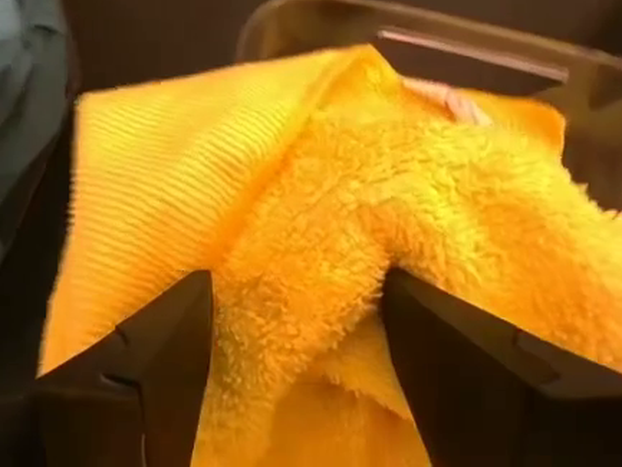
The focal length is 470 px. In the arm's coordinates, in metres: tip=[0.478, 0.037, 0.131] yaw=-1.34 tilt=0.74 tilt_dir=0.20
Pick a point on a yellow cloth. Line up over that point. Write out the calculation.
Yellow cloth: pixel (279, 173)
Spot straight below the gripper: (298, 289)
Offset right in the picture: about -0.004 m
Offset up in the picture: about 0.028 m
Picture right, in the arm's axes = (cos(yaw), sin(yaw)) = (cos(-1.34), sin(-1.34)) = (0.229, -0.973)
Picture up, in the arm's axes = (-sin(yaw), cos(yaw)) = (0.973, 0.229)
Move = offset right * picture right + offset up * picture up = -0.004 * (0.229, -0.973) + 0.028 * (0.973, 0.229) = (0.026, 0.010) m
Target = tip + move = (0.478, 0.037) + (0.026, 0.010) = (0.504, 0.047) m
Distance to move = sqrt(0.026^2 + 0.010^2) = 0.028 m
Lined up already (within 0.02 m)? 0.028 >= 0.02, so no
